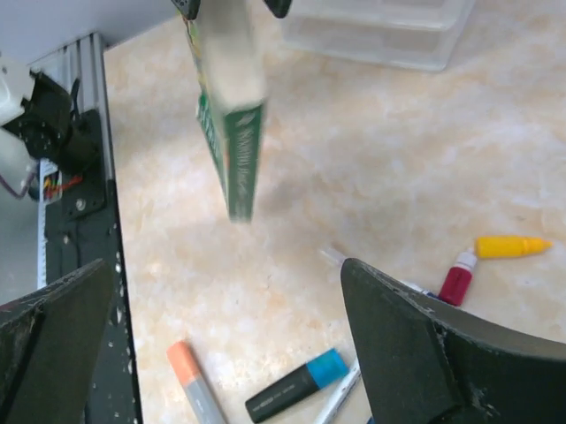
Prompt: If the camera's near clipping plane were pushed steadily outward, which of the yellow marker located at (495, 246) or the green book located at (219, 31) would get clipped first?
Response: The green book.

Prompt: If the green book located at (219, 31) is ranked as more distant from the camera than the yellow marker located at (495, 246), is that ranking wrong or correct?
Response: Wrong.

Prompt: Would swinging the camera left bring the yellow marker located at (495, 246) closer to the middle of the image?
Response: No.

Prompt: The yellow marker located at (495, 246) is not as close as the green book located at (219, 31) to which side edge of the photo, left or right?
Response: Left.

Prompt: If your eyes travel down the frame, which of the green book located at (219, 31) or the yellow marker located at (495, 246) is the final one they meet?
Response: The yellow marker.

